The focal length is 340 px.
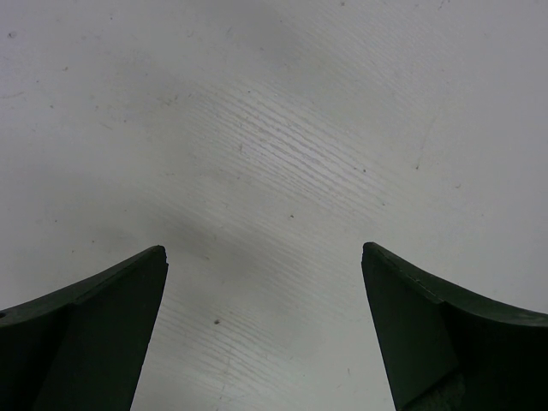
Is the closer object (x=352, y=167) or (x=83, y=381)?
(x=83, y=381)

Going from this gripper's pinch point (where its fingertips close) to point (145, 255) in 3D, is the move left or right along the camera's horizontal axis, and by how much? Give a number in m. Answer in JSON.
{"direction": "left", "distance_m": 0.045}

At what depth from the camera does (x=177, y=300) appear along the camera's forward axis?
0.220m

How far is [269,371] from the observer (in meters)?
0.235

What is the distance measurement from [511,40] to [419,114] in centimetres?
9.5

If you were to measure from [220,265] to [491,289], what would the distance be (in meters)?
0.212

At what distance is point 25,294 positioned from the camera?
0.669 ft

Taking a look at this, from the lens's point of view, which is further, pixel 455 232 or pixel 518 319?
pixel 455 232

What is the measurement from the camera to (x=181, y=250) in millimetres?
219

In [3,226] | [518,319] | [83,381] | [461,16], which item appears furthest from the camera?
[461,16]

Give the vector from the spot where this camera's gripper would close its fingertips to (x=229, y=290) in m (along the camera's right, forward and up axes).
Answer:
(-0.026, 0.077, -0.036)

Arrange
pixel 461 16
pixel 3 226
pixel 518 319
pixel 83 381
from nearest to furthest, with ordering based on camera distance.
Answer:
pixel 518 319 → pixel 83 381 → pixel 3 226 → pixel 461 16

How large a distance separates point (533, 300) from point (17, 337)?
1.100 ft

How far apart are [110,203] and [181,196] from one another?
4.3cm

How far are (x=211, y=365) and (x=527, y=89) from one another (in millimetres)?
310

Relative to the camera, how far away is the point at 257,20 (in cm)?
21.7

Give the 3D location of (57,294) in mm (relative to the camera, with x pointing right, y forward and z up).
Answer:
(-61, 93, -24)

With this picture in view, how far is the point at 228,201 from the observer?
0.728 feet

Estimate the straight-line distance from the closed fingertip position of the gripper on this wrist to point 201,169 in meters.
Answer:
0.091

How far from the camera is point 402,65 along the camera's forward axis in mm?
237

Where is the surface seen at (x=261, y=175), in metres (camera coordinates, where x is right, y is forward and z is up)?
(-0.009, 0.225, 0.022)

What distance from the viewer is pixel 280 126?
22.5 cm

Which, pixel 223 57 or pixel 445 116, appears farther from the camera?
pixel 445 116

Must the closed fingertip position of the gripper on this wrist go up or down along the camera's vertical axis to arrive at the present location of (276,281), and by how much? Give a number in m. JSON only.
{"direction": "down", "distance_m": 0.031}

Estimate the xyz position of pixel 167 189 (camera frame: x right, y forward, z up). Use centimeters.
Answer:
(-6.9, 21.5, 1.2)

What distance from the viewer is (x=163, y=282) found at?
0.147 m

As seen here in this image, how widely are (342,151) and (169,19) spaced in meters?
0.139
